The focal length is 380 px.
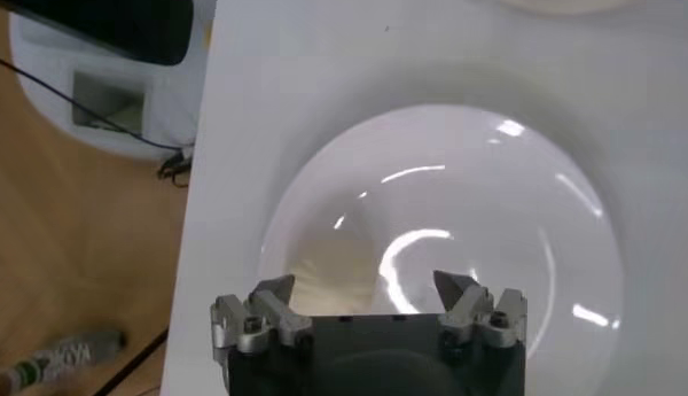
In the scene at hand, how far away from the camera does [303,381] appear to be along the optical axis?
0.132m

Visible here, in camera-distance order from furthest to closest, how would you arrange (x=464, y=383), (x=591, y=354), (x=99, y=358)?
(x=99, y=358), (x=591, y=354), (x=464, y=383)

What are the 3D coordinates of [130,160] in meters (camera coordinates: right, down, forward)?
(-0.617, -0.109, 1.104)

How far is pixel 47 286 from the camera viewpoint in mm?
1124

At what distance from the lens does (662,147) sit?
33.7 centimetres

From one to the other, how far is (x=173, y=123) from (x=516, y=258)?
2.608ft

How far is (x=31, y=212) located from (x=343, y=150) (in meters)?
1.214

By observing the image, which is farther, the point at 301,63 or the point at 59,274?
the point at 59,274

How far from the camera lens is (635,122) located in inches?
13.31

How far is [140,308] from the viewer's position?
1113mm

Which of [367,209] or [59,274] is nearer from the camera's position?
[367,209]

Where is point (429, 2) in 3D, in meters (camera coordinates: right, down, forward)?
(0.079, -0.179, 0.345)

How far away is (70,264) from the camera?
1.120m

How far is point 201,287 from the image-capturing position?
0.355 metres

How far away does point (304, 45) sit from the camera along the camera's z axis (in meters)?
0.350

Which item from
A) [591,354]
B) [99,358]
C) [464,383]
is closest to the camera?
[464,383]

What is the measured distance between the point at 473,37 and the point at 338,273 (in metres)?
0.248

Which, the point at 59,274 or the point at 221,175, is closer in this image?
the point at 221,175

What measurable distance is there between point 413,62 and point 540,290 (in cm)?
23.8

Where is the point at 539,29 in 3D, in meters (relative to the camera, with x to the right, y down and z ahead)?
(0.181, -0.155, 0.341)

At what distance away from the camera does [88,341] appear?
1091mm

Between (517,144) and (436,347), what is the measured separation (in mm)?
230

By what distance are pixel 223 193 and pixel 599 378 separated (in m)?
0.375
